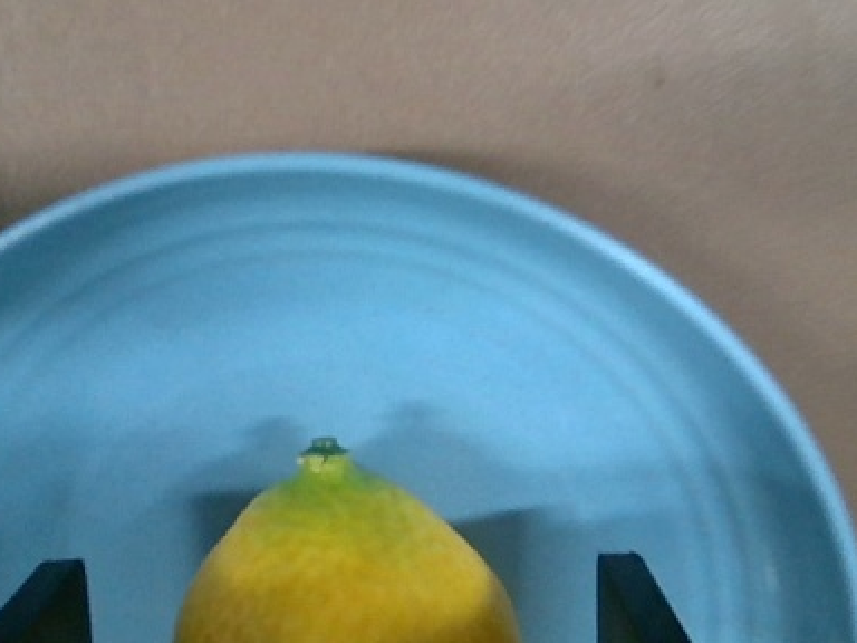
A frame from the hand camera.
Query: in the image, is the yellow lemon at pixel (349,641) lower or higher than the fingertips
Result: The yellow lemon at pixel (349,641) is lower in the image.
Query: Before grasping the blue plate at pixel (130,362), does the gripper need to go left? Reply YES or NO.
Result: YES.
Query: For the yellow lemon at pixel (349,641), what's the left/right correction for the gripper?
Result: Taken left-right from the claw, the yellow lemon at pixel (349,641) is located 0.003 m to the right.
